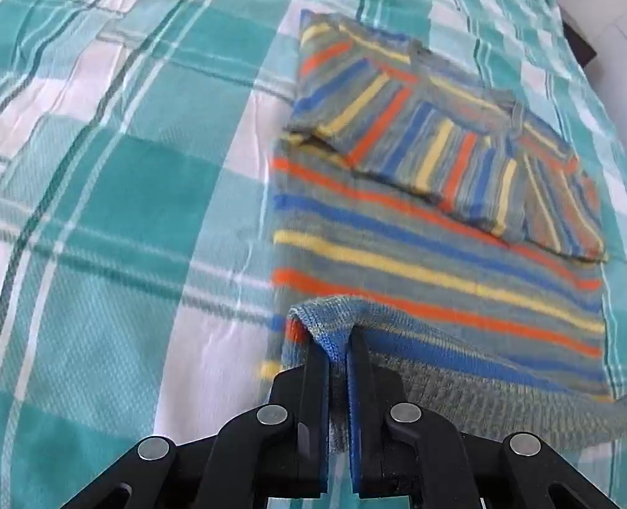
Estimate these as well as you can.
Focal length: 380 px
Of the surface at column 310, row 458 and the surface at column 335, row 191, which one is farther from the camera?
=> the surface at column 335, row 191
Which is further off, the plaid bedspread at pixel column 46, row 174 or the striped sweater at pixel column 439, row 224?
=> the striped sweater
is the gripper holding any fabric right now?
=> Yes, its jaws are pinched on the knit fabric.
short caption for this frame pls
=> Gripper folding a striped sweater
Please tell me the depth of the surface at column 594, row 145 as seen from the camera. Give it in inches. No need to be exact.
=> about 20 inches
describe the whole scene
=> A black two-jaw gripper is pinching the near edge of a grey knit sweater with orange, blue and yellow stripes. The sweater is partly folded, with its far end turned over on itself. It's lying on a teal, white and dark green plaid cloth that covers most of the view.
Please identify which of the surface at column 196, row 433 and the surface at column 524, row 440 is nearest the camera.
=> the surface at column 524, row 440
